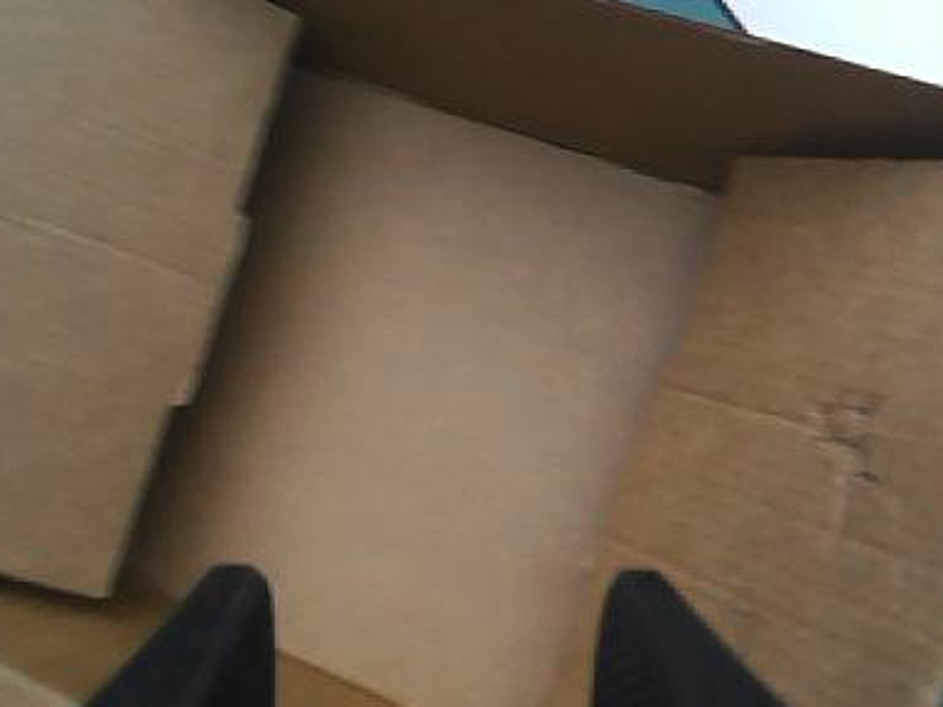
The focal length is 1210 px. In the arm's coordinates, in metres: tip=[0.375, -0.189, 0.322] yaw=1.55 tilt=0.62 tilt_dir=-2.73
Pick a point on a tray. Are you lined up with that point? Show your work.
Tray: at (448, 421)
Where the gripper would land if lowered vertically: (662, 610)
Error right in the image ~ -0.066 m
Error up in the image ~ 0.057 m
Image right, in the arm's axes = (cos(yaw), sin(yaw)) = (cos(1.55), sin(1.55)) = (0.021, 1.000)
Image up, in the arm's axes = (-sin(yaw), cos(yaw)) = (-1.000, 0.021)
Move = error right * image right + error up * image up = -0.066 * (0.021, 1.000) + 0.057 * (-1.000, 0.021) = (-0.058, -0.065) m
New position = tip + move = (0.375, -0.189) + (-0.058, -0.065) = (0.317, -0.254) m
Distance to move = sqrt((-0.058)**2 + (-0.065)**2) = 0.087 m
Lined up (within 0.02 m)? 0.087 >= 0.02, so no
